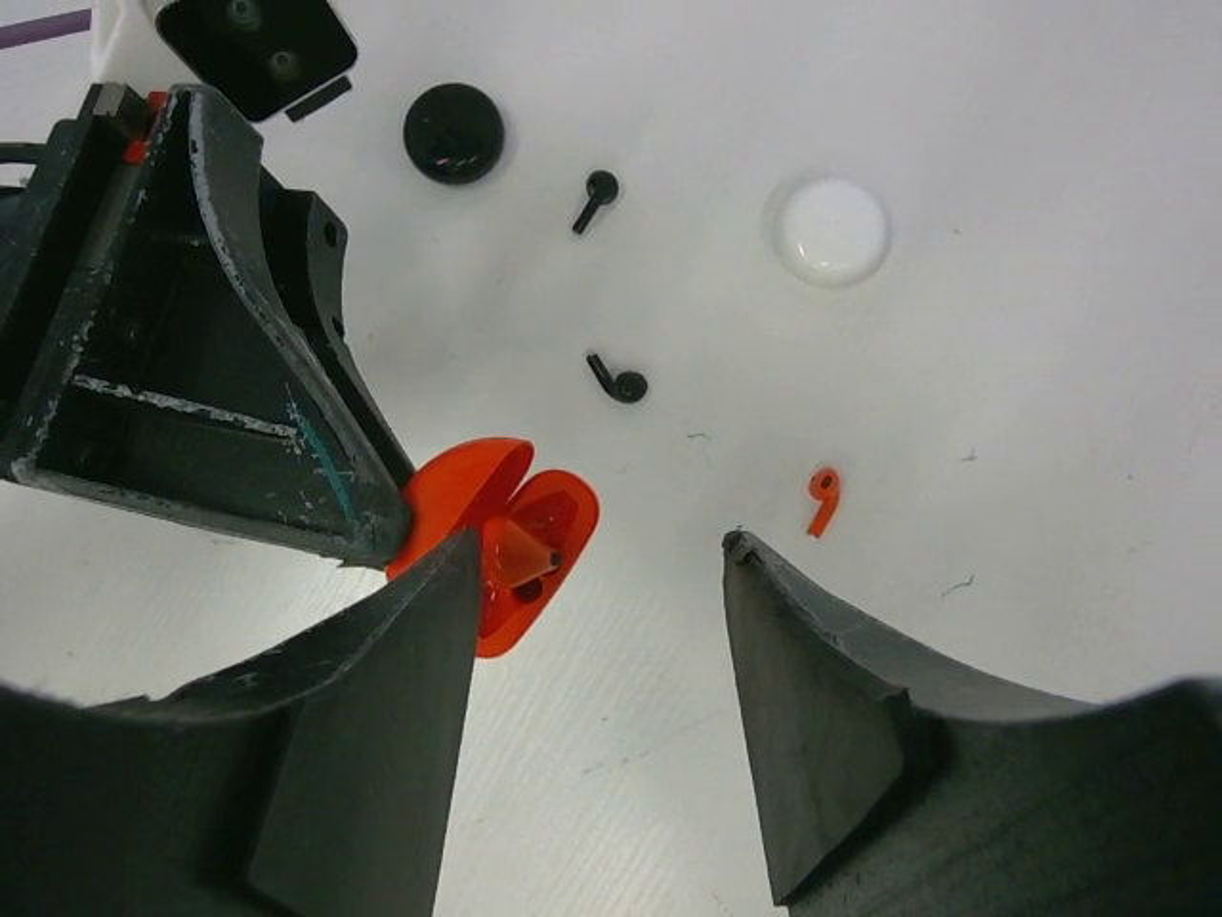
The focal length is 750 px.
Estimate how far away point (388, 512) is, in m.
0.158
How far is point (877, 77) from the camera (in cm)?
36.0
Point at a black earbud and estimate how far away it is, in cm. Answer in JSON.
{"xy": [625, 386], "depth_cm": 34.7}
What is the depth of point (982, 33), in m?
0.358
